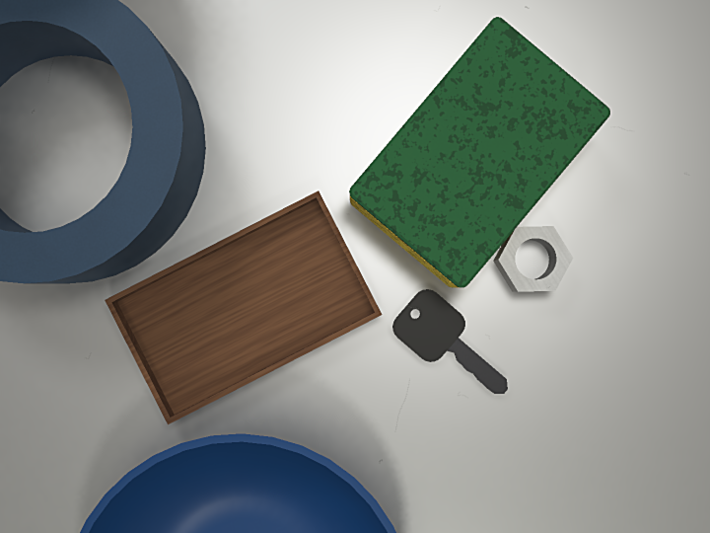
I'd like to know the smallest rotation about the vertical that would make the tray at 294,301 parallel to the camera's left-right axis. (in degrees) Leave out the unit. 27
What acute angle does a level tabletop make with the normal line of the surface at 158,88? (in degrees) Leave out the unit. 90
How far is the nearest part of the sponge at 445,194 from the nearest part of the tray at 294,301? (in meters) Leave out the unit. 0.009
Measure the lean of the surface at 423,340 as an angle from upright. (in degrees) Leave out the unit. 90
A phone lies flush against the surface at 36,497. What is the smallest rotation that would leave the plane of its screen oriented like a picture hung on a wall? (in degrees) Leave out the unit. 90
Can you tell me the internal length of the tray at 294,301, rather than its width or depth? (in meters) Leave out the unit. 0.092
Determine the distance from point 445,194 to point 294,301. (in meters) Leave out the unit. 0.079
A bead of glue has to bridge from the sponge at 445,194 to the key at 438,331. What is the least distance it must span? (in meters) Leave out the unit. 0.005
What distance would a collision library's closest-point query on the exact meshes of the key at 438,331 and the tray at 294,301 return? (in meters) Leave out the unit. 0.006
